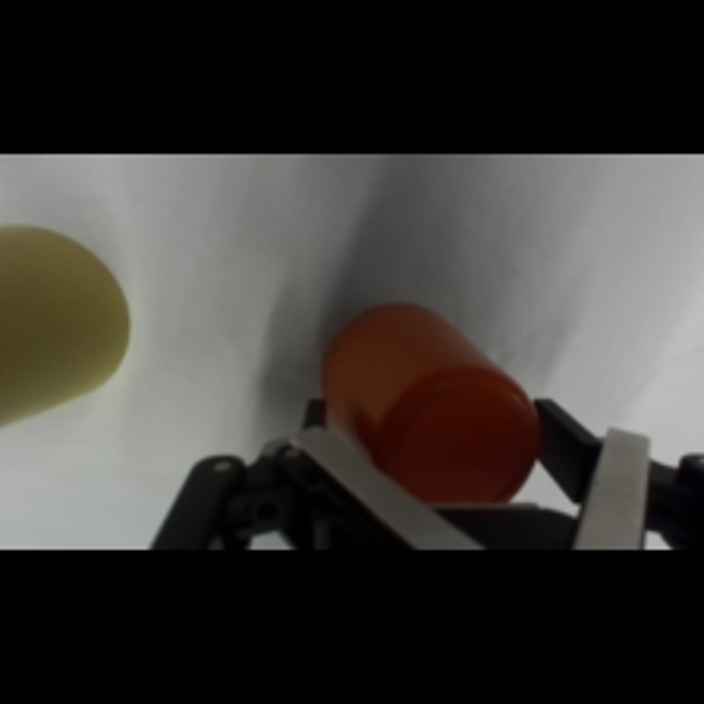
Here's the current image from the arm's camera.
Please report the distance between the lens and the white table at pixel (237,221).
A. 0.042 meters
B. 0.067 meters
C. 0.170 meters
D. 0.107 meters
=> C. 0.170 meters
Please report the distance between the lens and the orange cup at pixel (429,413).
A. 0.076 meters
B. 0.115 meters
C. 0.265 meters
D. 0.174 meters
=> B. 0.115 meters
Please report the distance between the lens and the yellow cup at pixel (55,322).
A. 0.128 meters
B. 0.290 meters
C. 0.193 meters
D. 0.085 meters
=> A. 0.128 meters
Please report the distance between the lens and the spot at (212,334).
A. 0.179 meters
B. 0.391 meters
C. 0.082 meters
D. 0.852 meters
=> A. 0.179 meters
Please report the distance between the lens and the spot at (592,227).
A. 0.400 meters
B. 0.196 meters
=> B. 0.196 meters
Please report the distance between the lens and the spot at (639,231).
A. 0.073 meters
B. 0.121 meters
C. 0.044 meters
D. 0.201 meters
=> D. 0.201 meters
